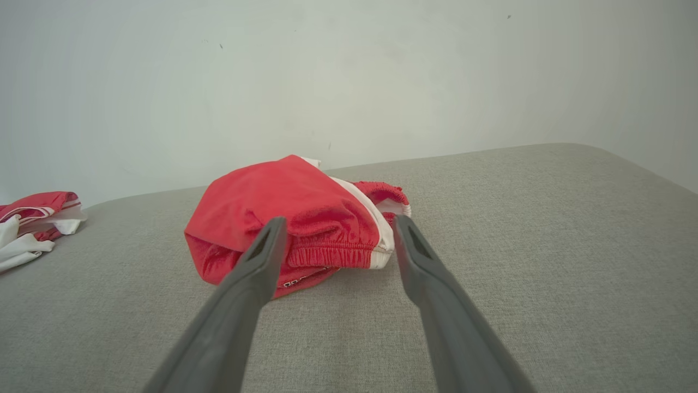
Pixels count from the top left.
Prompt: How much farther from the viewer is the spot at pixel (535,240) than the red garment at (272,202)? Round it.
Response: 2 in

Prompt: How much farther from the viewer is the spot at pixel (119,49) than the spot at pixel (163,267)?
[A] 6 in
[B] 11 in
Response: [B] 11 in

Prompt: How much farther from the viewer is the spot at pixel (67,234) than the spot at pixel (483,226)?
[A] 3 in
[B] 13 in
[C] 2 in
[D] 6 in
Response: [D] 6 in

Prompt: what is distance between the red garment at (272,202) and the spot at pixel (258,343)
[A] 22 in
[B] 8 in
[C] 4 in
[D] 13 in
Response: [C] 4 in

